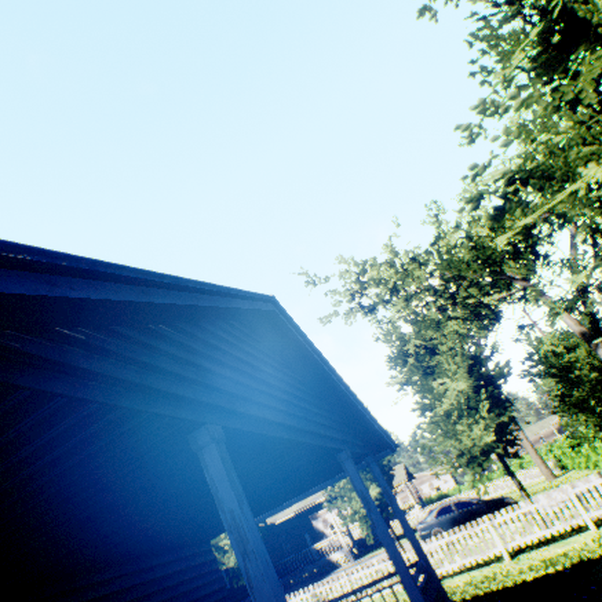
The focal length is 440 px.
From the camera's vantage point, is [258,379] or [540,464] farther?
[540,464]

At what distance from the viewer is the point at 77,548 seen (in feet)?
17.8

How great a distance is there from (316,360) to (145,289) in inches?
206

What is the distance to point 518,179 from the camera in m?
4.37

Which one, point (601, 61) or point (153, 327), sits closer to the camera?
point (601, 61)

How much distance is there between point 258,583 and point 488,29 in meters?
4.56

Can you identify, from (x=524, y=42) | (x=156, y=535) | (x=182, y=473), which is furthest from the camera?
(x=156, y=535)

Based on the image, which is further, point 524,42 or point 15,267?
point 524,42

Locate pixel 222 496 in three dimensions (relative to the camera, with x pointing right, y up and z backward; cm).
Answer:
(-67, -166, -350)

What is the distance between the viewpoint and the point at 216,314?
5.31 meters

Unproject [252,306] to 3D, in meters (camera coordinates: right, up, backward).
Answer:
(-0.65, -0.11, -5.69)

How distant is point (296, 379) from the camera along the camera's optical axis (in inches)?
314

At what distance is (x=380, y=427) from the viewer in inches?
398

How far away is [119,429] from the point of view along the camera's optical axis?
9.98 ft

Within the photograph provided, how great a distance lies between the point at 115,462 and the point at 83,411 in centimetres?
117

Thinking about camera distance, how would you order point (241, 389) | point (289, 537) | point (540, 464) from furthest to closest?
point (540, 464) > point (289, 537) > point (241, 389)

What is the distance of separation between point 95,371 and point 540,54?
158 inches

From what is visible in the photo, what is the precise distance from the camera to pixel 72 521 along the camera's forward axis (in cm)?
433

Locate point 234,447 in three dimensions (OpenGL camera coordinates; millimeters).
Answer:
(-756, -1659, -4739)

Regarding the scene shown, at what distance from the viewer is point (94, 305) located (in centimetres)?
240

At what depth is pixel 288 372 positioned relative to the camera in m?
7.70

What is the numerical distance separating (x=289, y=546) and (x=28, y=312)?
114 ft

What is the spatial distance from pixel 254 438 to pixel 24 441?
2642 mm
